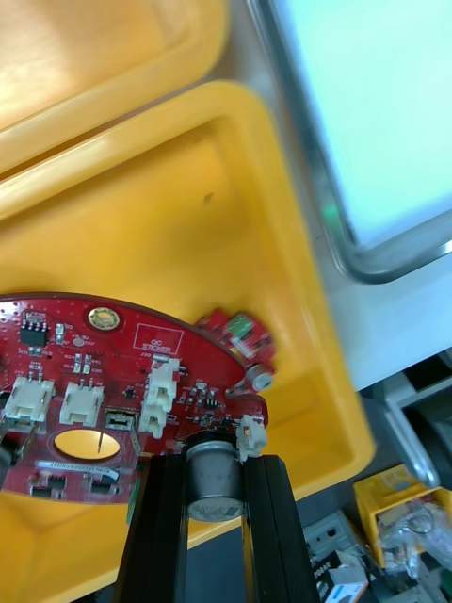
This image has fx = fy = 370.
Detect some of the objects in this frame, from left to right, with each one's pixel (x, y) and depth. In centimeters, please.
yellow plastic tray: [69, 69], 20.6 cm
yellow plastic tray: [185, 207], 24.9 cm
small red circuit board: [242, 334], 28.2 cm
metal tray: [359, 80], 23.3 cm
yellow plastic bin: [377, 494], 162.4 cm
clear plastic bag: [426, 526], 160.3 cm

